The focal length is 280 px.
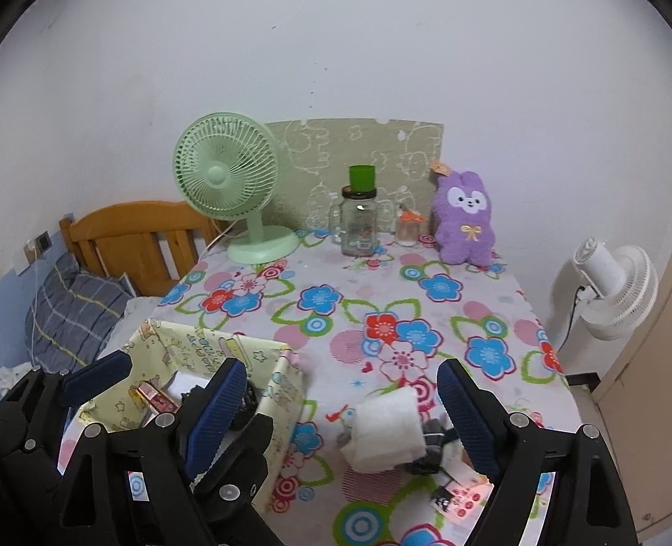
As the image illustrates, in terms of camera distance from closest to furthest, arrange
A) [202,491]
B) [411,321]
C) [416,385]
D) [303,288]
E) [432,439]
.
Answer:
1. [202,491]
2. [432,439]
3. [416,385]
4. [411,321]
5. [303,288]

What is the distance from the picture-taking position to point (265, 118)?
1.927 feet

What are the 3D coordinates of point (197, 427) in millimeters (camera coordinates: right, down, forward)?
(-43, 47, 68)

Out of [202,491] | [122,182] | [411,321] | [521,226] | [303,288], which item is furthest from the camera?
[122,182]

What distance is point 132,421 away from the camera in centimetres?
22.5

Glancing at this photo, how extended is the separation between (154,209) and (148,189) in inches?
3.15

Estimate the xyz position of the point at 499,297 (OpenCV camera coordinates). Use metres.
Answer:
(0.300, 0.042, 0.452)

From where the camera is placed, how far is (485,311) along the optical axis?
1.383ft

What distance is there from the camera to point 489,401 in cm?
7.8

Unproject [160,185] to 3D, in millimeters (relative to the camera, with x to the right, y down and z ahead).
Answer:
(-536, -274, 708)

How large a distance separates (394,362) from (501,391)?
0.150 metres

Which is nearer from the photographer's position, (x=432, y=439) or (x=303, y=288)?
(x=432, y=439)

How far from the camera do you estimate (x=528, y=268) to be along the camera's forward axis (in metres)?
0.681

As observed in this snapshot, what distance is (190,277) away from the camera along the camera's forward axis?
55.3 cm

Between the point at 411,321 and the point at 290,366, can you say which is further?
the point at 411,321

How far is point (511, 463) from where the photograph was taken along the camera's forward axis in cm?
4.9

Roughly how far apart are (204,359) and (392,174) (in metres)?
0.554

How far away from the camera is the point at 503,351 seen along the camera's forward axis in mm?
344

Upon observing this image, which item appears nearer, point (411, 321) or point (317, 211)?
point (411, 321)

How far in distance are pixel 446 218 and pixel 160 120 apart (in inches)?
31.64

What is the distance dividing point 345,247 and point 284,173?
25.7 centimetres

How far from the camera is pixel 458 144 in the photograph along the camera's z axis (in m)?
0.557

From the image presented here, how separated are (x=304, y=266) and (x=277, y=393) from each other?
1.207ft
